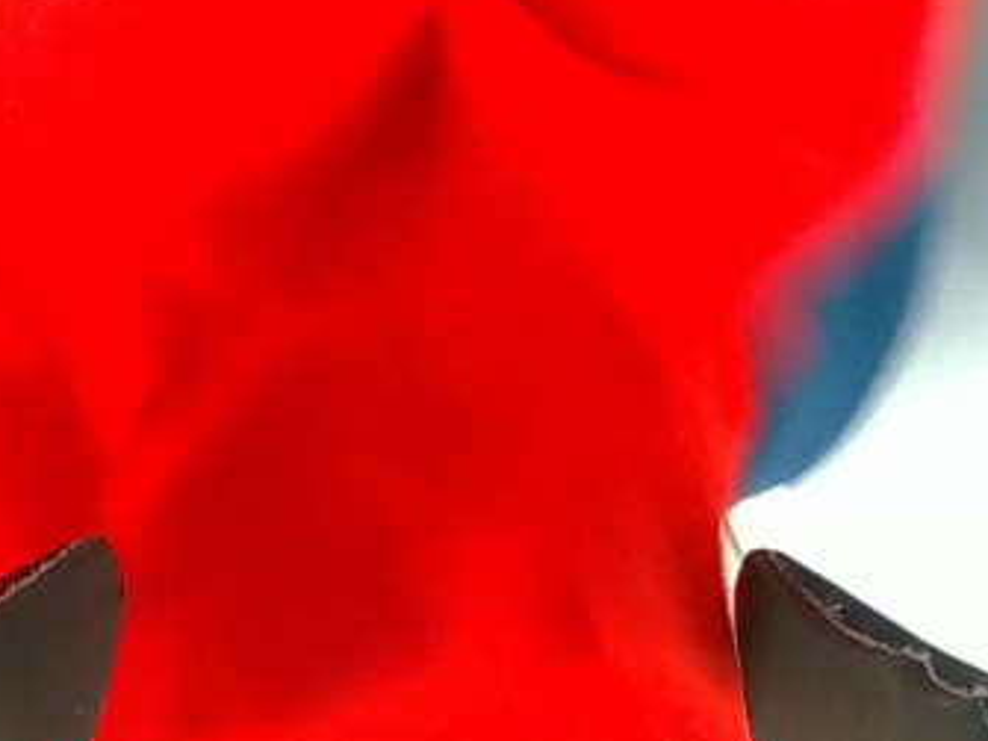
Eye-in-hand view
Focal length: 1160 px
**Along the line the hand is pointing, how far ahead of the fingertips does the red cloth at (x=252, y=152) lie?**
0.072 meters

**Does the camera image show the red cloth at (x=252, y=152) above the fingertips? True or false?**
true

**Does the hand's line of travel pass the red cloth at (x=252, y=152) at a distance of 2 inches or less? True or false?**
true

